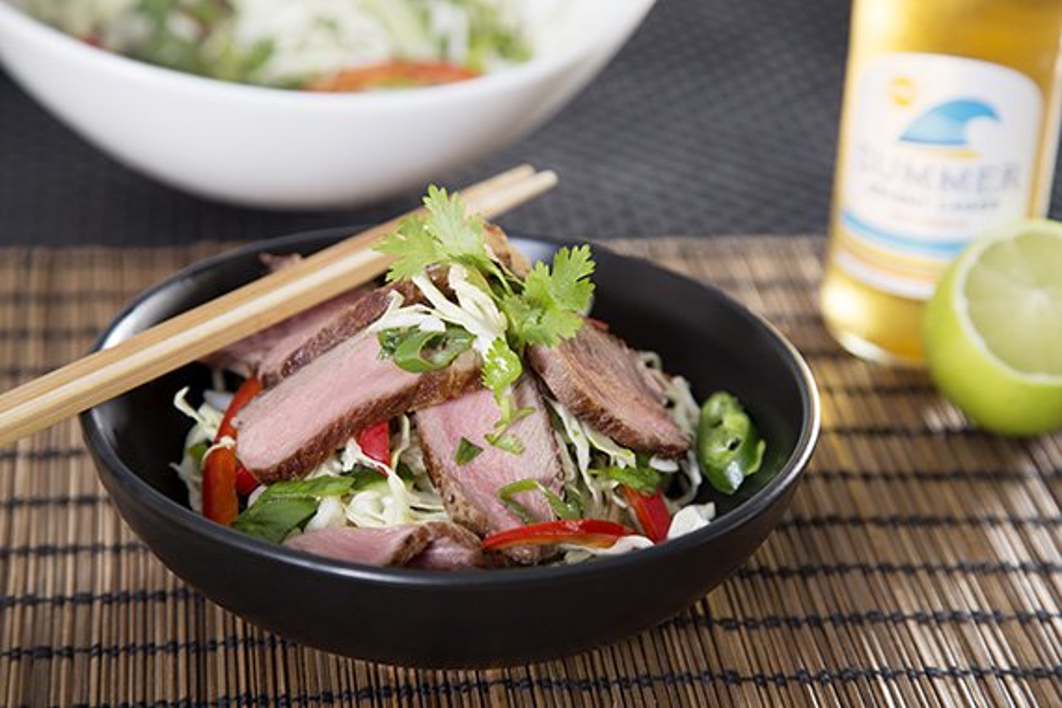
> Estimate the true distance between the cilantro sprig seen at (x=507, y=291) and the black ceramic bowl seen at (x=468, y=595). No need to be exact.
around 4 inches
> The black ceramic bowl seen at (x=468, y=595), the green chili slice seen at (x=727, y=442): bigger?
the black ceramic bowl
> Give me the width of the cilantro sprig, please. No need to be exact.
around 2 inches
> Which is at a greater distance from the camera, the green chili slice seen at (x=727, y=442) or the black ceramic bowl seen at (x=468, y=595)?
the green chili slice
